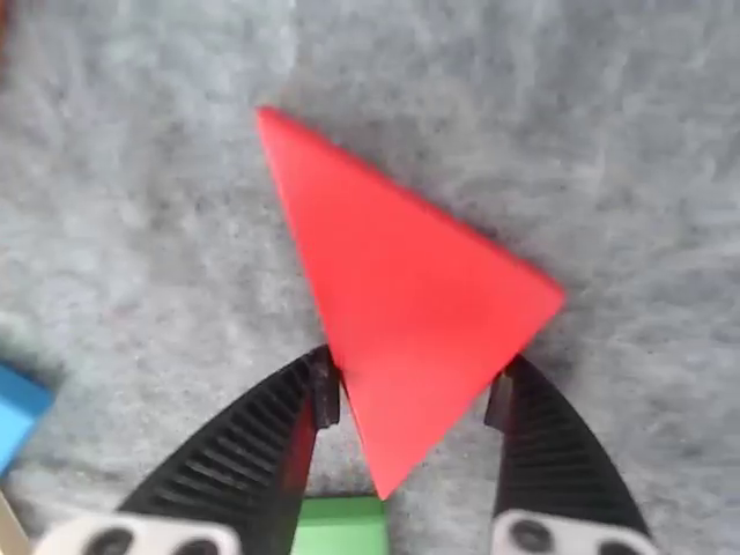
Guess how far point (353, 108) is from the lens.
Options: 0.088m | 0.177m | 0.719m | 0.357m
0.088m
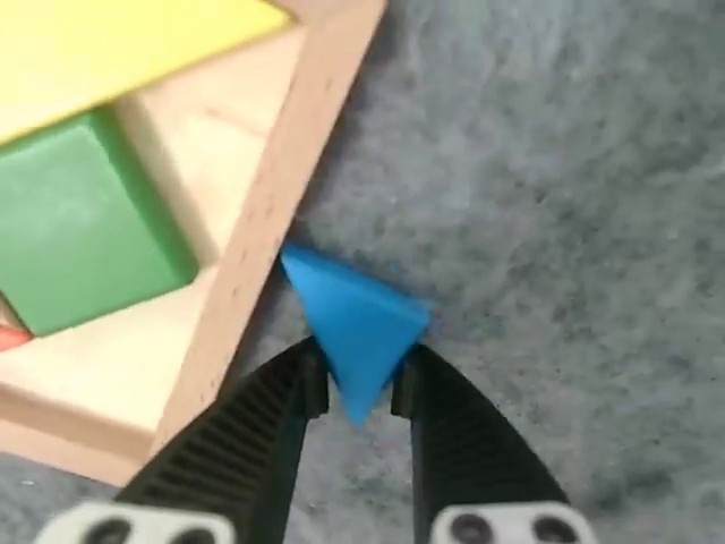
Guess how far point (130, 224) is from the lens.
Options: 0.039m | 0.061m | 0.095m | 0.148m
0.095m
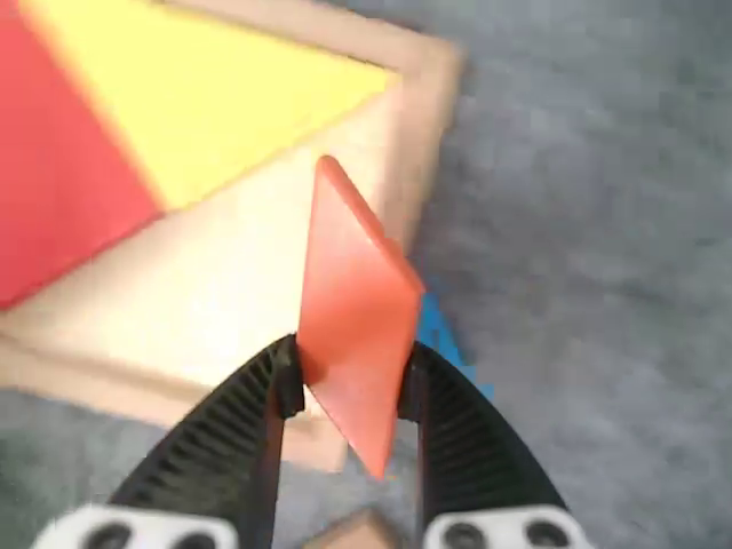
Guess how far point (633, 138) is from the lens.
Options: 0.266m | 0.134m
0.134m
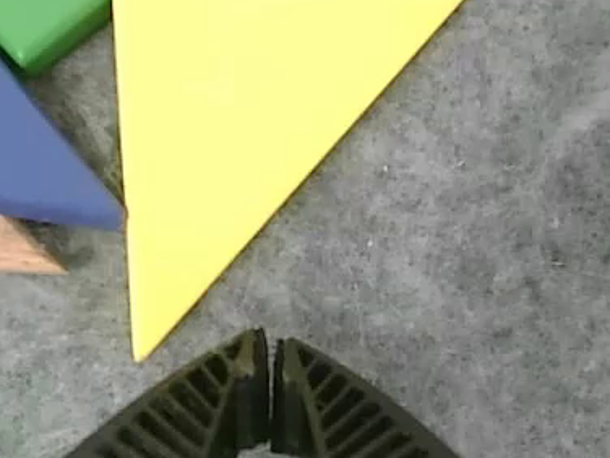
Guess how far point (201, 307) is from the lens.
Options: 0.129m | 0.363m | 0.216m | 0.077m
0.129m
